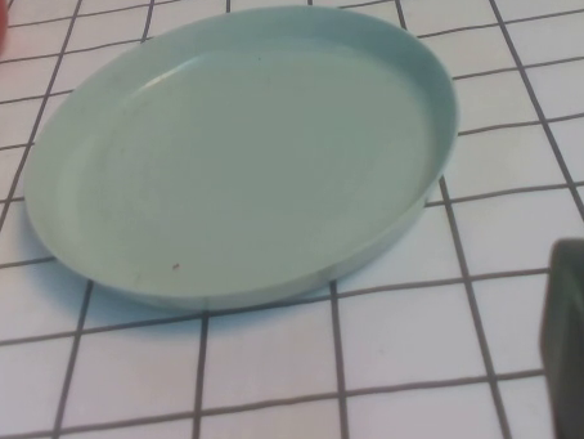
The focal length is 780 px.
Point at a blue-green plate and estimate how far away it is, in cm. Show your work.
Pixel: (97, 242)
Edge pixels: (27, 207), (457, 112)
Apparent size = √((457 − 27)² + (207 − 112)²) = 440 px
Physical size ≈ 19.6 cm
Distance from the camera = focal length × physical size ÷ apparent size = 780 × 19.6 ÷ 440 = 34.7 cm
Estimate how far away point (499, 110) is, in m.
0.376
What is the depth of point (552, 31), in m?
0.418
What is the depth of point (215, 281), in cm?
31.7
